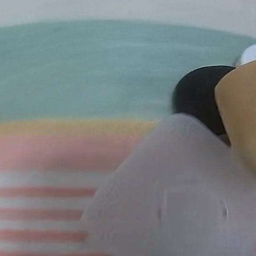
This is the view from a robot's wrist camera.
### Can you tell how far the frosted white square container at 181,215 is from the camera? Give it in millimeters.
141 mm.

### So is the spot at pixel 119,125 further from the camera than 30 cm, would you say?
Nope.

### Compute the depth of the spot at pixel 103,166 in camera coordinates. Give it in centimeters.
15 cm.

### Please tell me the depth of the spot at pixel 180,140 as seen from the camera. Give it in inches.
6 in.

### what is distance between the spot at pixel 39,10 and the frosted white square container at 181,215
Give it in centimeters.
19 cm.

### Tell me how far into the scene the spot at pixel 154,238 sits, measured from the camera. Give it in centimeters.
14 cm.

